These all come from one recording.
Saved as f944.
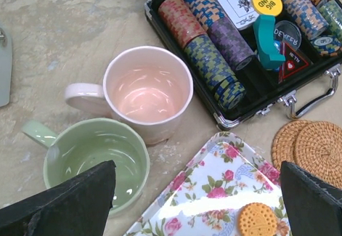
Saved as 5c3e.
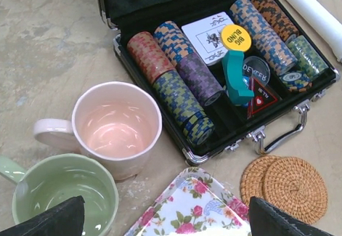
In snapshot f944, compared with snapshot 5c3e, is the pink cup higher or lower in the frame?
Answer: higher
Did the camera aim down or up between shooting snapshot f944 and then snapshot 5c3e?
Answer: up
